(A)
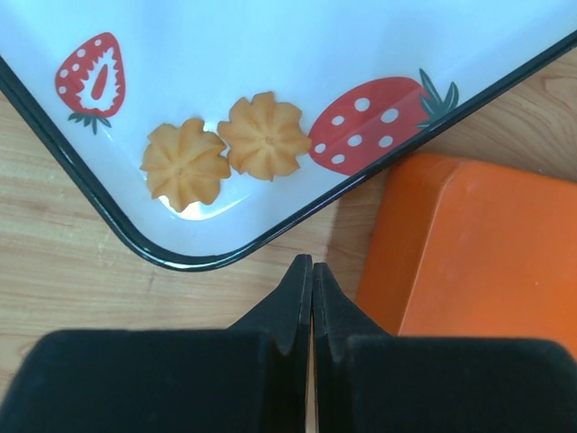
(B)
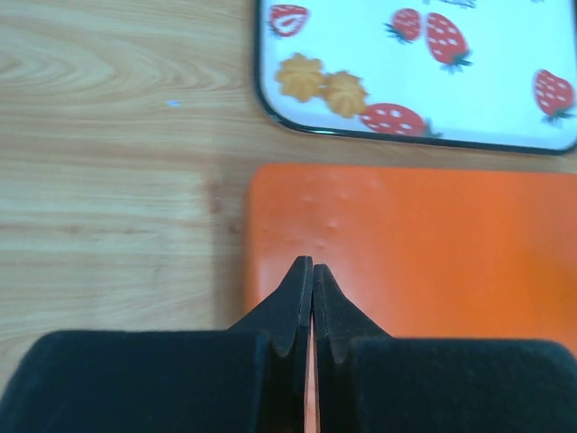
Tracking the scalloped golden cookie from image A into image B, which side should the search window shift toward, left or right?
Right
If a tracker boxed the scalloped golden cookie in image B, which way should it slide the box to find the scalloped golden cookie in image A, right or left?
Left
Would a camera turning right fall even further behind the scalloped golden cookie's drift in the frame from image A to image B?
No
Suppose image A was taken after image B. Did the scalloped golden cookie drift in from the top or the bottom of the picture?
The top
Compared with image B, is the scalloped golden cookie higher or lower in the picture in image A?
Lower
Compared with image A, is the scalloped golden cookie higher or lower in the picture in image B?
Higher
